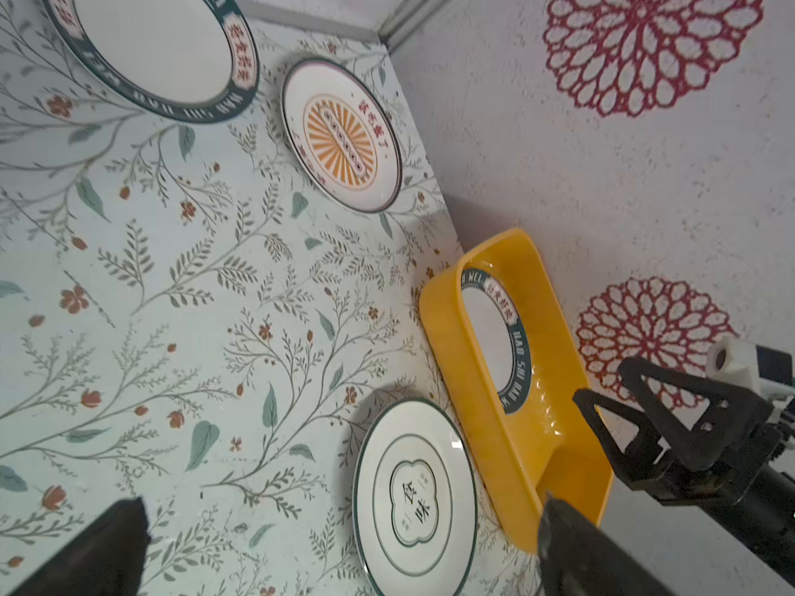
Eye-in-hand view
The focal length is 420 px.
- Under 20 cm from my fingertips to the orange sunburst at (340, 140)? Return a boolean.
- False
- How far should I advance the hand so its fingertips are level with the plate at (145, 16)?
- Still 14.1 in.
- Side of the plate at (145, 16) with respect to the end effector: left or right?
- Confirmed: left.
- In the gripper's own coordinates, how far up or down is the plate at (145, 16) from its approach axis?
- It's 4.7 in up in the gripper's frame.
